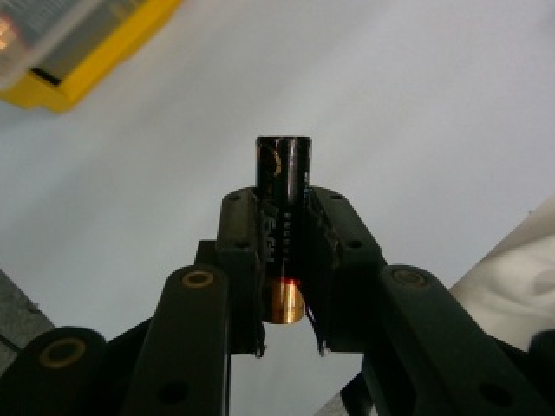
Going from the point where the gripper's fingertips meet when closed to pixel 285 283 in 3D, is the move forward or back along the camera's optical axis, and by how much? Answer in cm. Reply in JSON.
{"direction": "back", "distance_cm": 2.3}

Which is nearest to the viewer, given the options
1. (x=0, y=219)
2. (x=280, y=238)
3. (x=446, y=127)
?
(x=280, y=238)

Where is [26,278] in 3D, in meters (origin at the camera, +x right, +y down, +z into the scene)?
(-0.225, 0.063, 0.319)

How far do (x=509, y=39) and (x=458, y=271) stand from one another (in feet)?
0.74

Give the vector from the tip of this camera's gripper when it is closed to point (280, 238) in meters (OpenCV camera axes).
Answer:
(0.000, 0.000, -0.022)

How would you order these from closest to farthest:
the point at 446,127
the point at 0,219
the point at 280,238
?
the point at 280,238, the point at 0,219, the point at 446,127

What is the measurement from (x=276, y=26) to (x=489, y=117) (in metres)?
0.22

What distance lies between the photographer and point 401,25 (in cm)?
35.6

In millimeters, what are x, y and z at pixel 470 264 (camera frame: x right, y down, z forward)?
(185, 54, 378)

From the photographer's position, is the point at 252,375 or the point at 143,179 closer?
the point at 143,179

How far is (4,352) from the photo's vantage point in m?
0.90

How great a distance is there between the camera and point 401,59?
358 millimetres

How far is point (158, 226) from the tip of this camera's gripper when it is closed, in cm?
24.5

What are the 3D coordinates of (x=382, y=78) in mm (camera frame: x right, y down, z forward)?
(96, -119, 356)

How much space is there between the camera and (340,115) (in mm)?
352

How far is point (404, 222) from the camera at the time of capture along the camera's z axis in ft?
1.20

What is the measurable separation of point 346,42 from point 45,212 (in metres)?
0.31

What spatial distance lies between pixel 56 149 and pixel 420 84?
33.7cm

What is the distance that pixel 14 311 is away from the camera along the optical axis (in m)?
0.90

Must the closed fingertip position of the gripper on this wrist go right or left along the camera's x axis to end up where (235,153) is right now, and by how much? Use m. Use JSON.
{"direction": "left", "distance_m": 0.039}

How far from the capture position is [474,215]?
1.235ft

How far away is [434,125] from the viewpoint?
366 mm

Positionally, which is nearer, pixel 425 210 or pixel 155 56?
pixel 155 56

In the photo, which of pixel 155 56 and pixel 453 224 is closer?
pixel 155 56

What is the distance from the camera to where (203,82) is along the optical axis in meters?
0.33

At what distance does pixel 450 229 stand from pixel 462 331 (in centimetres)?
34.2

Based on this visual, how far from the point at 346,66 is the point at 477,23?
13.3 centimetres
